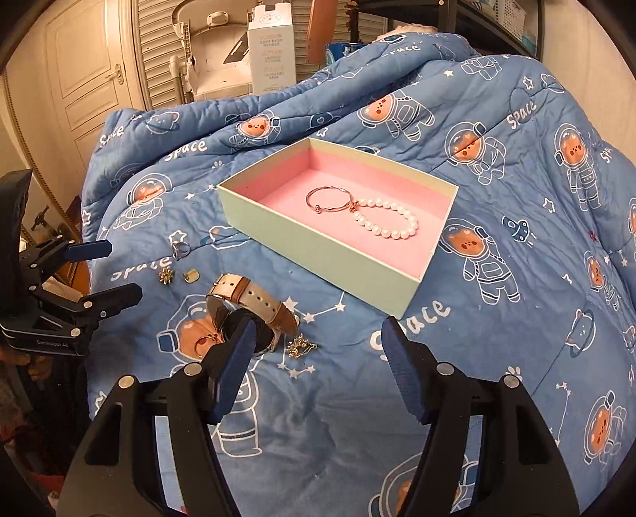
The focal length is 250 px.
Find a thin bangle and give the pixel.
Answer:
(327, 198)

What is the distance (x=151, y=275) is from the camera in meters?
0.198

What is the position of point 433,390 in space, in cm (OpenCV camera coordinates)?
(3.8, 4.4, 6.5)

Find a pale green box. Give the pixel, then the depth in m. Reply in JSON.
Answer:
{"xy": [318, 247], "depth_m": 0.179}

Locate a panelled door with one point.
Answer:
[83, 80]

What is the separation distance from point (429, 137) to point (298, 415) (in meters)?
0.367

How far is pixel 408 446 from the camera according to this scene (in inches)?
4.42

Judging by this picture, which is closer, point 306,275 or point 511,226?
point 306,275

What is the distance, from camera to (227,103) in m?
0.330

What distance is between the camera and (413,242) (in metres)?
0.233

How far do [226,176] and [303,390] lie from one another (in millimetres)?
280

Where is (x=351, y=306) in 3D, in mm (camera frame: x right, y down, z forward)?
(26, 39, 185)

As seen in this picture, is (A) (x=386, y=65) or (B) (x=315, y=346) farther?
(A) (x=386, y=65)

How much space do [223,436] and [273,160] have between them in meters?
0.269

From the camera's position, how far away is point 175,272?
20.4cm

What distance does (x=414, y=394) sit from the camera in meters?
0.068

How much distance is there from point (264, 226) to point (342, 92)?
27.3 centimetres

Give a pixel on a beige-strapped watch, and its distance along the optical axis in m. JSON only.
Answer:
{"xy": [254, 298], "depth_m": 0.134}

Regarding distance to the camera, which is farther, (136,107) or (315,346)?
(136,107)

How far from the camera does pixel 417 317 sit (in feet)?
0.574

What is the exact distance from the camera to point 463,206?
0.275 metres

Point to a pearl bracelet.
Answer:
[392, 222]
